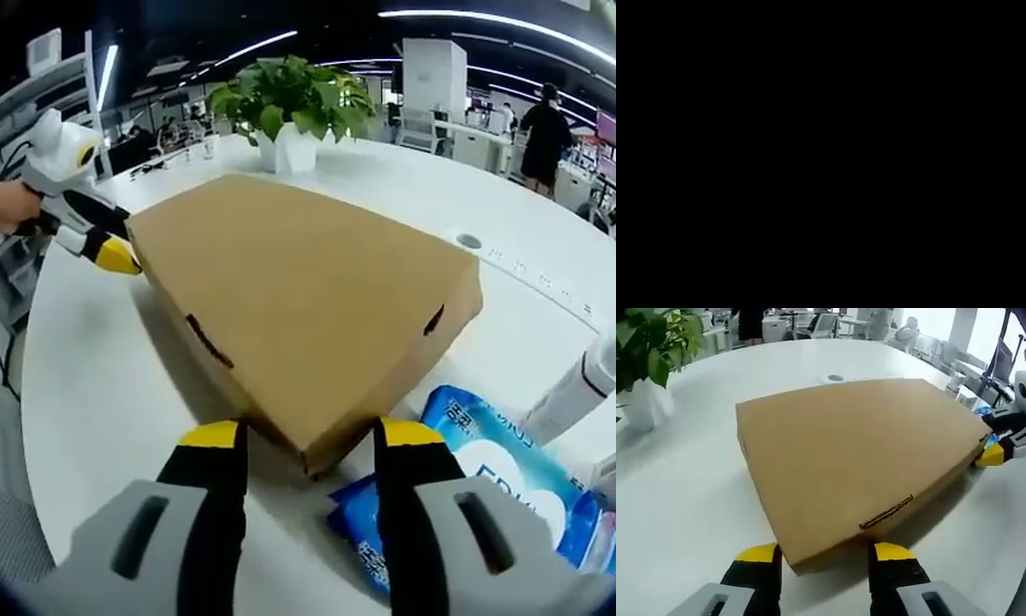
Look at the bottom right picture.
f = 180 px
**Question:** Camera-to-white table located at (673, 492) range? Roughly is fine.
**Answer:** 19 centimetres

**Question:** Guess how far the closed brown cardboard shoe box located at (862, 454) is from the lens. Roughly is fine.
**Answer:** 12 centimetres

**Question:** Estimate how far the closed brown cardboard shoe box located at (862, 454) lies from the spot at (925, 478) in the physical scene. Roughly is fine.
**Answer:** 5 centimetres

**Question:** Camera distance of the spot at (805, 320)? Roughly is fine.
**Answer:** 262 centimetres

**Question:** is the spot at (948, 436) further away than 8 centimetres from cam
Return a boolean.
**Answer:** true

